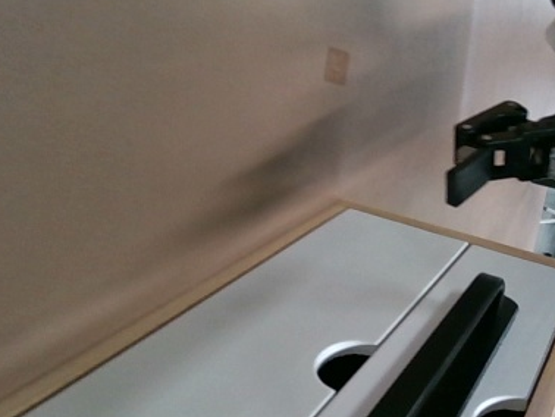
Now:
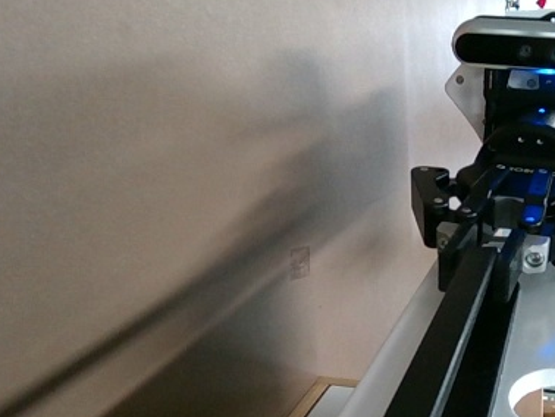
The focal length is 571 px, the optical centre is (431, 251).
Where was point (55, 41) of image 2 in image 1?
out of view
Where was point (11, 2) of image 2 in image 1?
out of view
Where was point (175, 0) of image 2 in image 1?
out of view
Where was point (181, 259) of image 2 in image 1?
[209, 0]
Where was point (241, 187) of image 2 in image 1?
out of view
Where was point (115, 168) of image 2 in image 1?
out of view
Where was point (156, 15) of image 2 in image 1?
out of view
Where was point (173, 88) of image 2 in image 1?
out of view
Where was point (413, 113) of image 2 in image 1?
out of view
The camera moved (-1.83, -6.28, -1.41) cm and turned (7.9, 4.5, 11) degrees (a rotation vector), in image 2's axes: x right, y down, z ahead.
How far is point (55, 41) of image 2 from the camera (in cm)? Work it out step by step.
Match in image 1: out of view, so can't triangulate
Depth ≈ 21.5 cm
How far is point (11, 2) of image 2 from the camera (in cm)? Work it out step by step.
Match in image 1: out of view, so can't triangulate
Depth ≈ 19.7 cm
